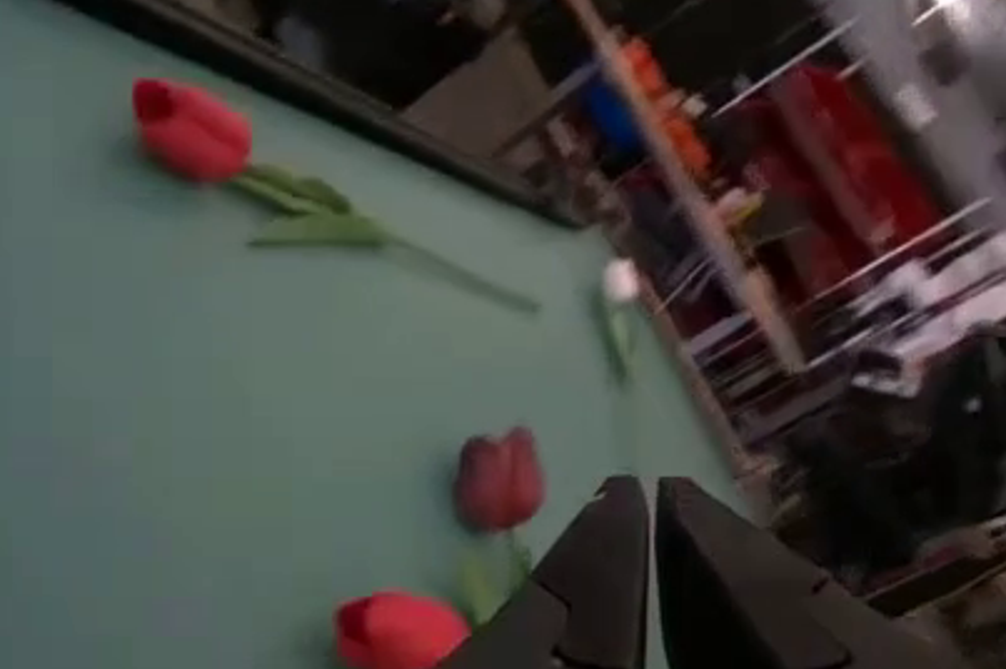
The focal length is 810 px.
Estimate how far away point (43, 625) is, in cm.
19.5
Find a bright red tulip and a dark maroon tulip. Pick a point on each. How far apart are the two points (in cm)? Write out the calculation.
Bright red tulip: at (190, 128), depth ≈ 30.7 cm
Dark maroon tulip: at (503, 475), depth ≈ 36.0 cm
Difference across the image ≈ 18.0 cm
Depth difference = 36.0 - 30.7 = 5.3 cm
Total distance = sqrt(difference across the image^2 + depth difference^2) = sqrt(18.0^2 + 5.3^2) = 18.8 cm
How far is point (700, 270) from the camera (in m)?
3.64
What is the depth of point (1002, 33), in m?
3.68
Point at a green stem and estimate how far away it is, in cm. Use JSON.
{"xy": [458, 275], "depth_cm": 50.5}
